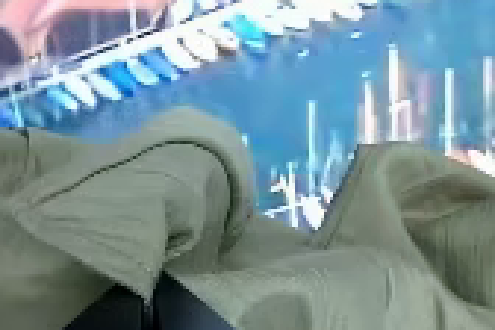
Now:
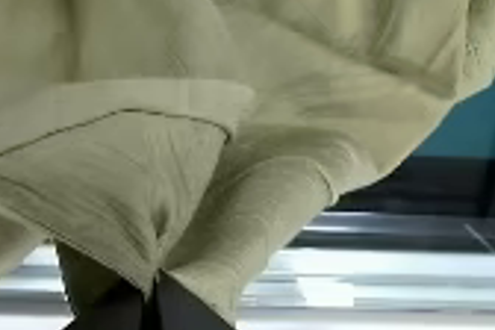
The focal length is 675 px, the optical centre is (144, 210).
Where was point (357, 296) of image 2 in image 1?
out of view
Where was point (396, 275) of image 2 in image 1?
out of view
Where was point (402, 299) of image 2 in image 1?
out of view
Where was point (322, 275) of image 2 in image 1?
out of view
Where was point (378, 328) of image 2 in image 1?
out of view
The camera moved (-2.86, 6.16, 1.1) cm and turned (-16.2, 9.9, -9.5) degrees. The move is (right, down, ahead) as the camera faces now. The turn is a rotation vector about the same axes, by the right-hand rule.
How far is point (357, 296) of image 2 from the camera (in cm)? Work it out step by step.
Same point in image 1: out of view, so can't triangulate
Estimated depth ≈ 41.1 cm
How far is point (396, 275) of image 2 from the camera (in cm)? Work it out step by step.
Same point in image 1: out of view, so can't triangulate
Estimated depth ≈ 40.7 cm
